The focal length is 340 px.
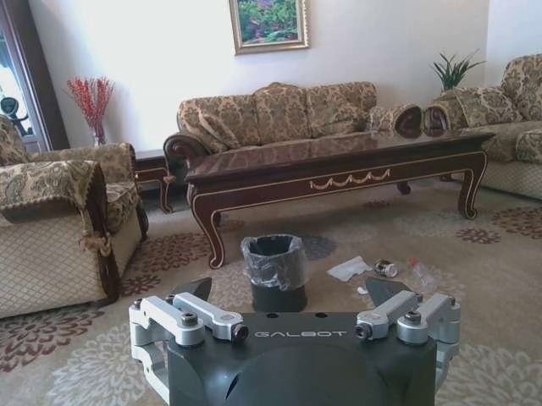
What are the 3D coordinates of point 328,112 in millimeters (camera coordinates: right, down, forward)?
(561, -960, 3363)

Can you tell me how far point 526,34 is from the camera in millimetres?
3485

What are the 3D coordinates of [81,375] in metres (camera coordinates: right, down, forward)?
(-0.637, 0.559, 1.107)

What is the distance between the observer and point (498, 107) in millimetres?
2563

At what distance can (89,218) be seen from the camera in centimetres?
139.1

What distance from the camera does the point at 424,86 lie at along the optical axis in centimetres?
391.5

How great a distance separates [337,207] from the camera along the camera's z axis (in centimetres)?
255.3

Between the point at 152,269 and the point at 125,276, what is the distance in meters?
0.143

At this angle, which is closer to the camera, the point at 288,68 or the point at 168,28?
the point at 168,28

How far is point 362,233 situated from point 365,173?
39.2 cm

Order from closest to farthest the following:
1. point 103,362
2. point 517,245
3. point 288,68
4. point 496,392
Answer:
point 496,392 < point 103,362 < point 517,245 < point 288,68

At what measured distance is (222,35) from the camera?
3.396 m

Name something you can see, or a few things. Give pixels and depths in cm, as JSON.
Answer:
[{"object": "table", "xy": [338, 160], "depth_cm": 172.5}]

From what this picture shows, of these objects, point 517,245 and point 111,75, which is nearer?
point 517,245

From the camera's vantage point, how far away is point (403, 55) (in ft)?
12.413

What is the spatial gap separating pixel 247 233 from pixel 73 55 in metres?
2.588

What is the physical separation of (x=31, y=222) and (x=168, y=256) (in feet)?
2.645

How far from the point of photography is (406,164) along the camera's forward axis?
1.829 metres
